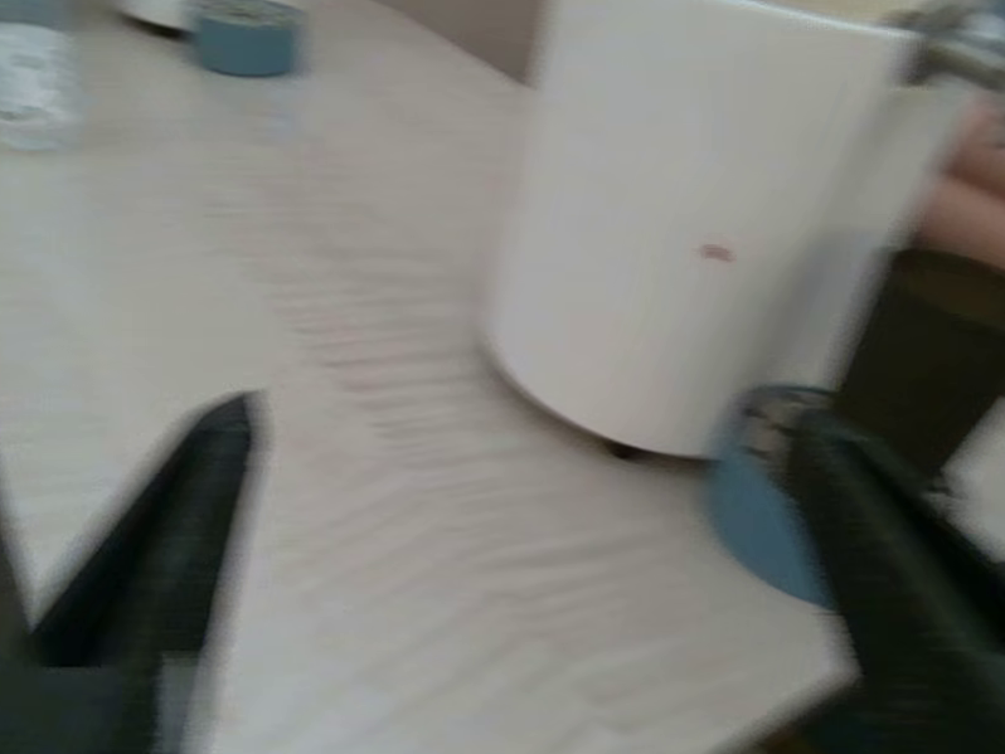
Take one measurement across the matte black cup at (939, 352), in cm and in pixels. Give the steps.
Physical size ≈ 6.7 cm
Endpoints: (875, 306), (1002, 397)
Size in the image = √((1002 − 875)² + (397 − 306)²) = 156 px
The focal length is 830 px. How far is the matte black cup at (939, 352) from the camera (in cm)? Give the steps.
Distance = focal length × physical size ÷ size in the image = 830 × 6.7 ÷ 156 = 35.6 cm
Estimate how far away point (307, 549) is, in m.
0.42
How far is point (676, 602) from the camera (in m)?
0.43
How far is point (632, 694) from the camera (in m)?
0.38
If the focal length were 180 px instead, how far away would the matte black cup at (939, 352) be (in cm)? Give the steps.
Distance = focal length × physical size ÷ size in the image = 180 × 6.7 ÷ 156 = 7.7 cm
